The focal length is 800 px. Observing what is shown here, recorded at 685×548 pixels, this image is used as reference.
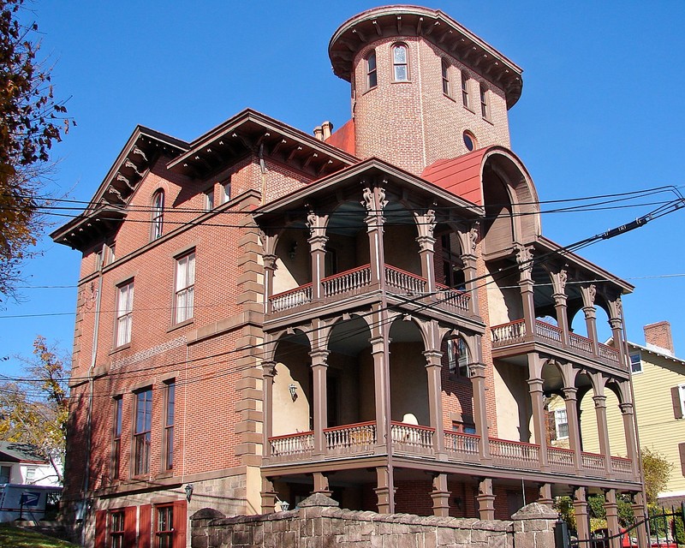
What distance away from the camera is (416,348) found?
968 inches

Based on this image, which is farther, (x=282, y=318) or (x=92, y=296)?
(x=92, y=296)

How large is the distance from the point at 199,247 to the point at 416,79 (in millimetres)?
10960

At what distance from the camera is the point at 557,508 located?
33656 mm

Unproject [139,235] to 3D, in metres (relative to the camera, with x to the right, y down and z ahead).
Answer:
(-7.59, -1.45, 29.69)

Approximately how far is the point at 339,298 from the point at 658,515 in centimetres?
1036

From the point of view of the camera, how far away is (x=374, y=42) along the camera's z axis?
31.7 meters

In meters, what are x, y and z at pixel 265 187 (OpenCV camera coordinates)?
(-2.39, -2.68, 24.50)

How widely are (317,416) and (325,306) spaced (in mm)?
2996

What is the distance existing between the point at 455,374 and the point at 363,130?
10.4m

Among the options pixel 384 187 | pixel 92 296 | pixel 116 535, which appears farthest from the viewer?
pixel 92 296

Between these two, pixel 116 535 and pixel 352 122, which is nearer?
pixel 116 535

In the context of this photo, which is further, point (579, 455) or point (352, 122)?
point (352, 122)

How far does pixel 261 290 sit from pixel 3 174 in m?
11.3

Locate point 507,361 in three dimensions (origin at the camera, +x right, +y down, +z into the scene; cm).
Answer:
(577, 307, 2783)

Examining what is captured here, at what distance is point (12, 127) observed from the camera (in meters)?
13.2

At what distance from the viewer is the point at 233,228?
80.6ft

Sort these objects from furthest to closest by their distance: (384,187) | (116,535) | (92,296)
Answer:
(92,296)
(116,535)
(384,187)

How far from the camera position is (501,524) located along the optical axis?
14555mm

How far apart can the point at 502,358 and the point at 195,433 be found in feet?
34.6

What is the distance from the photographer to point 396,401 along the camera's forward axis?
24359mm

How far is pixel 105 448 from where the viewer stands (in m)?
28.1

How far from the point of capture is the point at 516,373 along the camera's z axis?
93.8 feet
